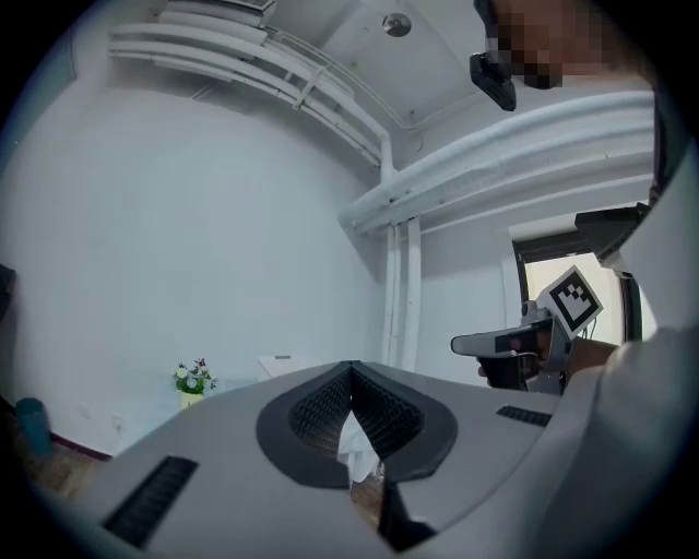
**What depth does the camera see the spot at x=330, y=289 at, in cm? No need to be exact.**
126 cm

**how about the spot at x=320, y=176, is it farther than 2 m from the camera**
nope

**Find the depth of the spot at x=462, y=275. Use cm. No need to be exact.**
102 cm

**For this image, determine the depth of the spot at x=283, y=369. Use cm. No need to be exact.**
69 cm

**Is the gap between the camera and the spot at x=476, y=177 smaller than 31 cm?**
nope

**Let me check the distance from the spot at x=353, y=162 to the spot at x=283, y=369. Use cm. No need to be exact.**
206 cm

